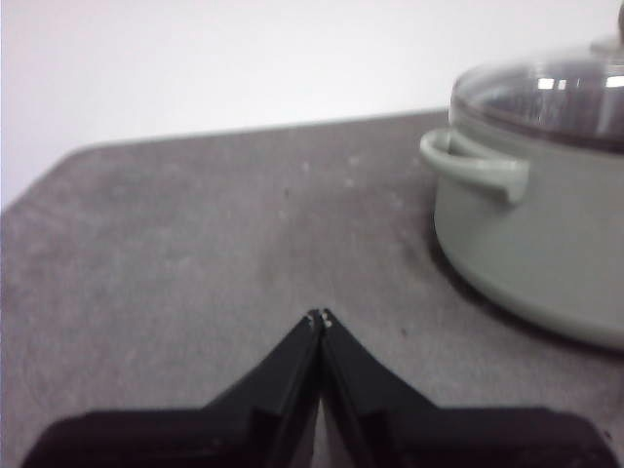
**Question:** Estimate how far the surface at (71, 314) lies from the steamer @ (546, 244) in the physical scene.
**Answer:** Approximately 34.2 cm.

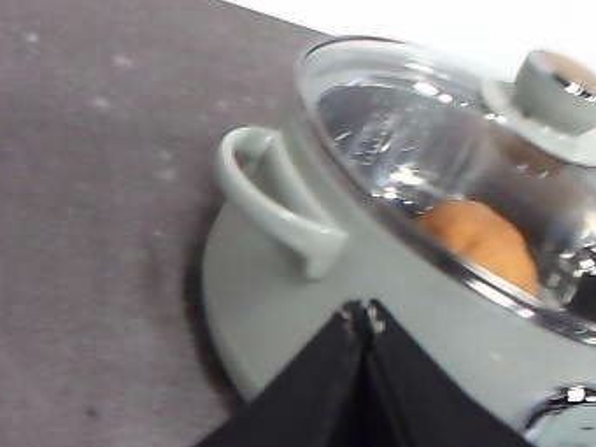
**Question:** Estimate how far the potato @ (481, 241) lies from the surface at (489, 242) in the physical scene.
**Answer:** Approximately 0.4 cm.

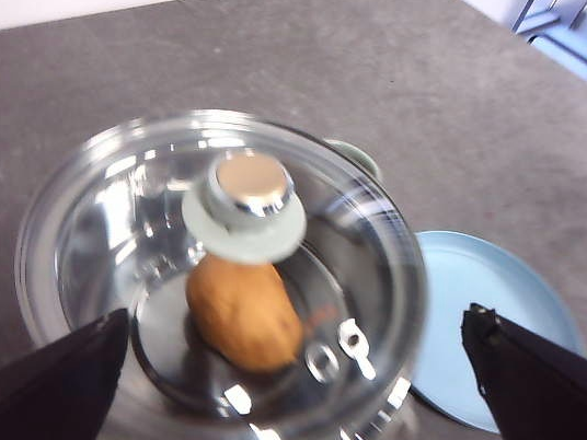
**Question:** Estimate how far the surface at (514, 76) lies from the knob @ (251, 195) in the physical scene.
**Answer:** Approximately 71.8 cm.

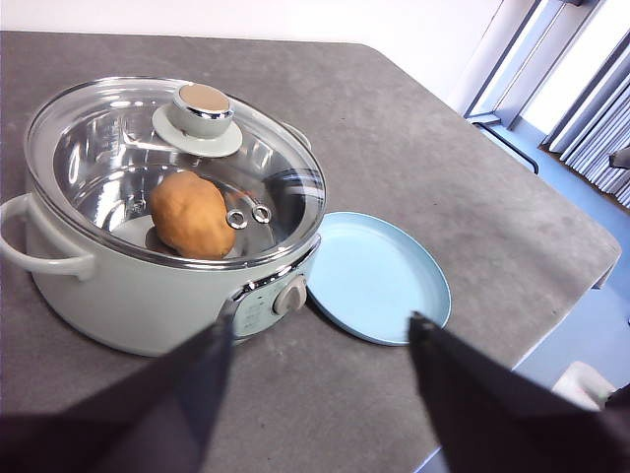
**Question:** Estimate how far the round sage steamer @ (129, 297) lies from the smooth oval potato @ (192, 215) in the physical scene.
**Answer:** Approximately 9.4 cm.

